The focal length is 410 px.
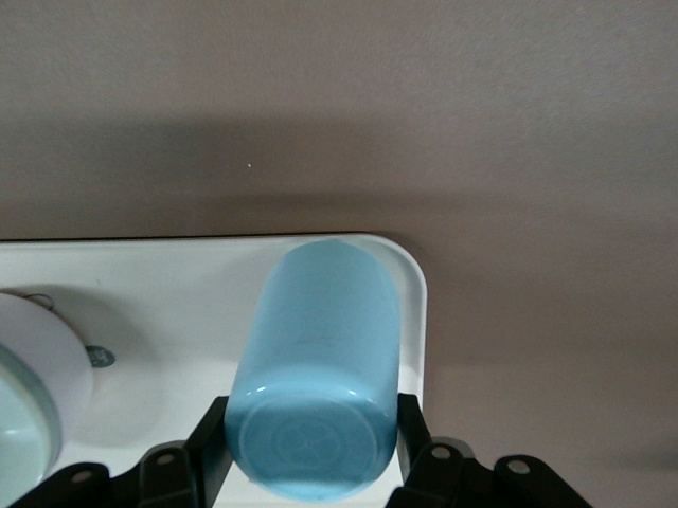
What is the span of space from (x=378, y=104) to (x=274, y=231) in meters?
0.083

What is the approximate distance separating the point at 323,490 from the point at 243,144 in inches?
6.17

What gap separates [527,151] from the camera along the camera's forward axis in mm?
201

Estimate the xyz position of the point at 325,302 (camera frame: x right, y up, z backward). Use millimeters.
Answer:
(-6, -16, -151)

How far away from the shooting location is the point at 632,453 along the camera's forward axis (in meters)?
0.265

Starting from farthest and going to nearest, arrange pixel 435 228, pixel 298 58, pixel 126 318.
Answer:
pixel 126 318 > pixel 435 228 > pixel 298 58

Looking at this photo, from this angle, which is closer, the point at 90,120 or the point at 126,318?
the point at 90,120

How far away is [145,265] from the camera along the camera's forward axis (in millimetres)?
228

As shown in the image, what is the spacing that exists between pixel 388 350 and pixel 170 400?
17.9 cm

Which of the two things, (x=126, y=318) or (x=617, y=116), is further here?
(x=126, y=318)

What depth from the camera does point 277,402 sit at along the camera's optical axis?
0.400 feet

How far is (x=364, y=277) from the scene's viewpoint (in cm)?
17.4

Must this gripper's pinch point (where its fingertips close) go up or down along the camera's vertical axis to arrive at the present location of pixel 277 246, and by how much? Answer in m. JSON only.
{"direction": "up", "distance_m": 0.069}

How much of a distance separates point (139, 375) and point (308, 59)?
20.9cm

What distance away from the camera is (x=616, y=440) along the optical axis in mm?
262

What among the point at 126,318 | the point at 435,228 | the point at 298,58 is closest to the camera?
the point at 298,58

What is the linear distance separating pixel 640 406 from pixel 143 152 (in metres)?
0.324

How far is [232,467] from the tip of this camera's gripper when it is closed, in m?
0.153

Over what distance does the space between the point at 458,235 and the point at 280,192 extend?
3.78 inches

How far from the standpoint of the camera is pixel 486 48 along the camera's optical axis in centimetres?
18.5

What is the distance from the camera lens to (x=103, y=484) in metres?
0.108

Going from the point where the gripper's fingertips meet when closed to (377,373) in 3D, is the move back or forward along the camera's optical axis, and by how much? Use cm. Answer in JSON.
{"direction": "back", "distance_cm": 3.2}

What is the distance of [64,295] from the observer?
0.774ft

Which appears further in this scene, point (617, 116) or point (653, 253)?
point (653, 253)

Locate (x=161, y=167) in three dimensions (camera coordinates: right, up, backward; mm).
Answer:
(-93, 47, -210)

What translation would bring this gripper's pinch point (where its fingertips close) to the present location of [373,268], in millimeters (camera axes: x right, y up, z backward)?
(24, 58, -22)

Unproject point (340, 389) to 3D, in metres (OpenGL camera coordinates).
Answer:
(-0.001, -0.039, -0.121)
